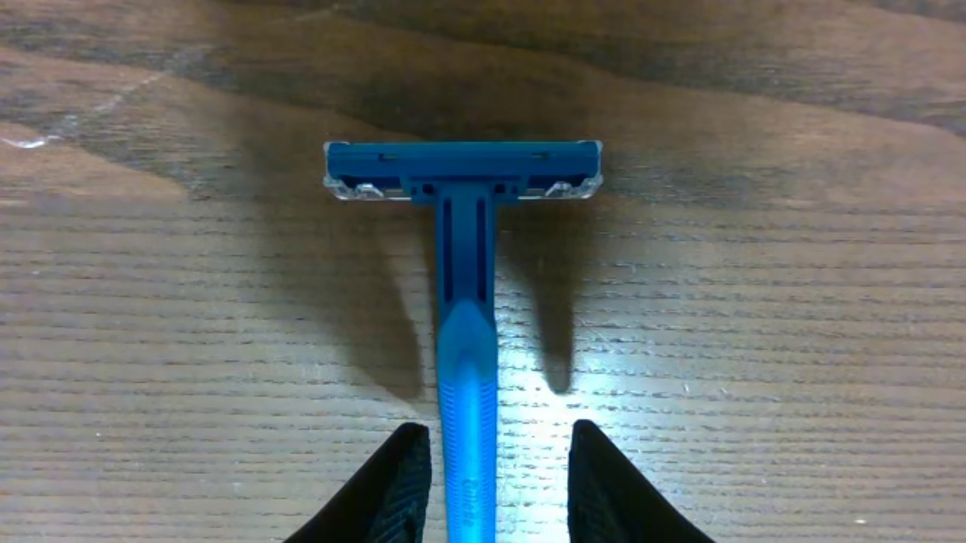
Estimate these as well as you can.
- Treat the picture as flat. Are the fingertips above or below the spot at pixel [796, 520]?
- above
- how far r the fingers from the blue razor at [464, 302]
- approximately 1.4 inches
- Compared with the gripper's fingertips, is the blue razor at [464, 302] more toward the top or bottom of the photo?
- top
